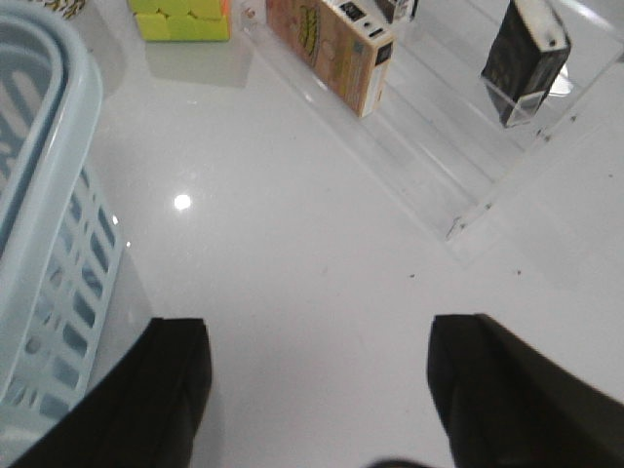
Comparing how far the point at <379, 416> and the point at <468, 281> are from the camera, the farther is the point at <468, 281>.
The point at <543, 378> lies at roughly 3.3 inches from the camera.
Straight-line distance, the point at <536, 96> to the point at <255, 98>: 9.8 inches.
